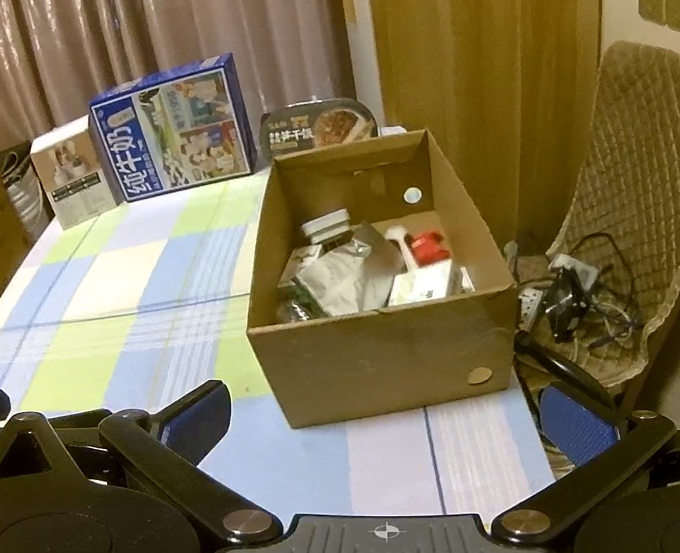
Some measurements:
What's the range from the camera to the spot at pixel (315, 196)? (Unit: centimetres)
65.0 centimetres
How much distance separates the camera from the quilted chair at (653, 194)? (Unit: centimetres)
68.9 centimetres
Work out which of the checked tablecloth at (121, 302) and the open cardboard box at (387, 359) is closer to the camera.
the open cardboard box
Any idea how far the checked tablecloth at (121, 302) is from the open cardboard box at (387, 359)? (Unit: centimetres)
45.5 centimetres
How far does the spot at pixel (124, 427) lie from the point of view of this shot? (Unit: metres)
0.081 metres
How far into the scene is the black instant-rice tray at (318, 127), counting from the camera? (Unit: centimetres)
79.1 centimetres
